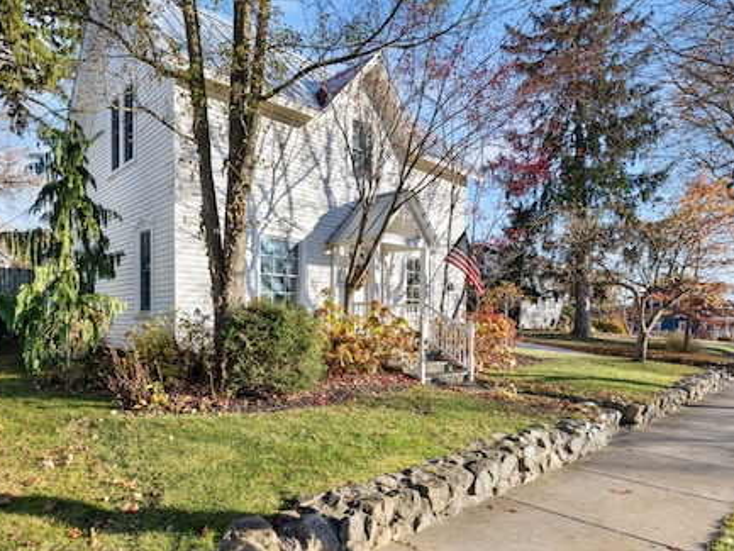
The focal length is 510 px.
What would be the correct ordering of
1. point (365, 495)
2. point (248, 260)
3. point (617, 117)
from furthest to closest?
point (617, 117)
point (248, 260)
point (365, 495)

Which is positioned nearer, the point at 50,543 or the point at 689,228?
the point at 50,543

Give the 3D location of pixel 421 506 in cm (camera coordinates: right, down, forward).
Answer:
(39, 177, 406)

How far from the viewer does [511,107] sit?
11298 millimetres

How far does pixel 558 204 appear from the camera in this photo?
22.7 meters

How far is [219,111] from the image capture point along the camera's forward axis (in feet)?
31.5

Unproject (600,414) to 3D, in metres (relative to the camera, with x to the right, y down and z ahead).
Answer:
(3.08, 1.86, 7.38)

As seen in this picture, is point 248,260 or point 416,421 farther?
point 248,260

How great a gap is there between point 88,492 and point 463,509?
3064 mm

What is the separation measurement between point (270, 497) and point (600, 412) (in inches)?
209

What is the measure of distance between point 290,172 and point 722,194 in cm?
1075

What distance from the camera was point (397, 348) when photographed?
9632mm

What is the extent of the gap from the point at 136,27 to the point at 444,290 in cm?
951

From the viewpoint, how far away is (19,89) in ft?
28.5

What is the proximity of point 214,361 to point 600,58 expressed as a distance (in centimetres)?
615

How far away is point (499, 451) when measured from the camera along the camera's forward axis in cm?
520

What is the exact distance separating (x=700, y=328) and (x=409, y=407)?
95.9 feet

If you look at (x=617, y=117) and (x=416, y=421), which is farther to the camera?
(x=617, y=117)

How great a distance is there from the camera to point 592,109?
9.48 metres

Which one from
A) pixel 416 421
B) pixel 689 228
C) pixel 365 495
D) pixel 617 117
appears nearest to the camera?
pixel 365 495

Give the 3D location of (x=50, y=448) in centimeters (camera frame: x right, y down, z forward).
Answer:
(-308, 168, 461)

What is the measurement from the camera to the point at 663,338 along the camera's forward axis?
2368cm

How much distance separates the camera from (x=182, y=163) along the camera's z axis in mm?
9067
